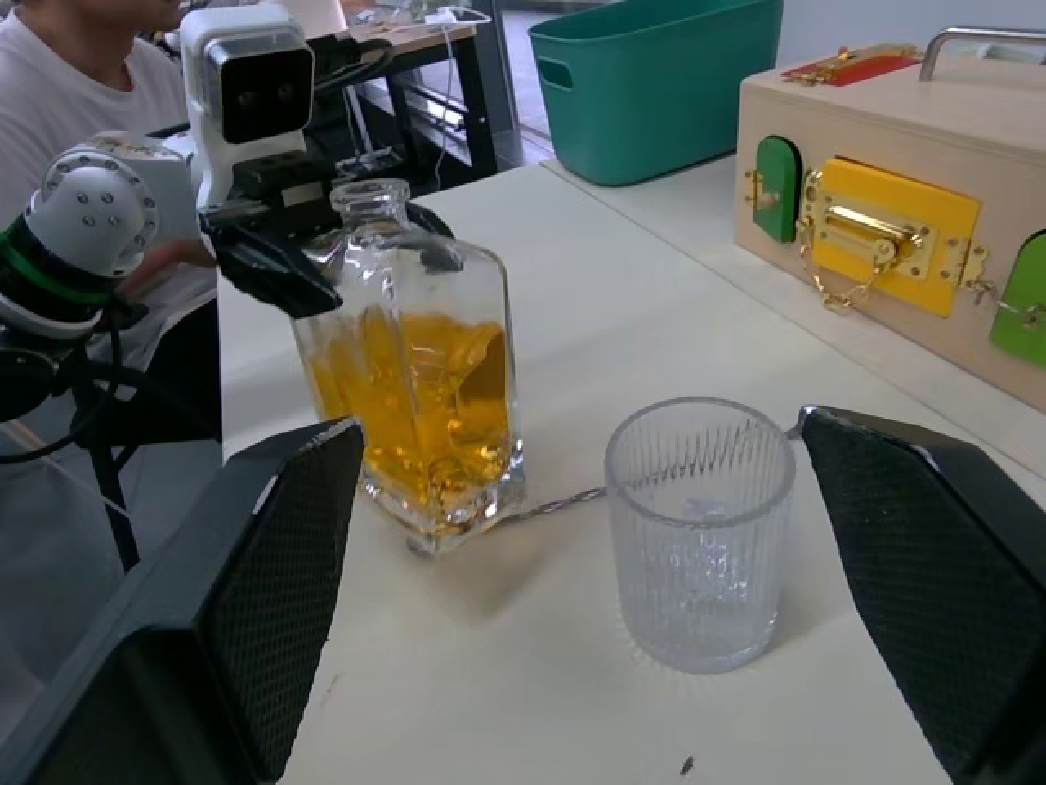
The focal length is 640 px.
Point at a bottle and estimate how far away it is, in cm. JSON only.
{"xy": [412, 358], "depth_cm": 24.2}
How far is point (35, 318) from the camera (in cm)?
34.9
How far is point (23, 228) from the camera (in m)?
0.336
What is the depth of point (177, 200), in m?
0.326
